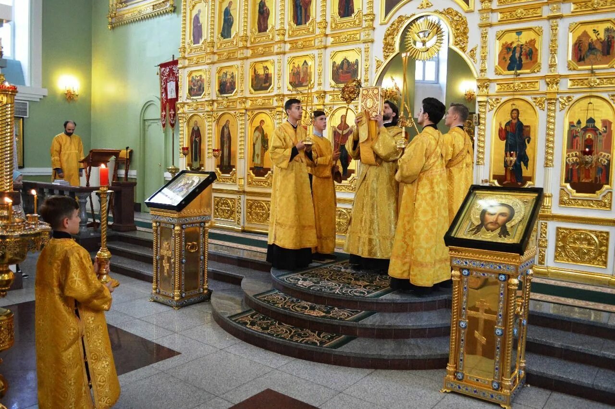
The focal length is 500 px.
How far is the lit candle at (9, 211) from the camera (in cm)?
275.6
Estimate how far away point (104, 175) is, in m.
3.158
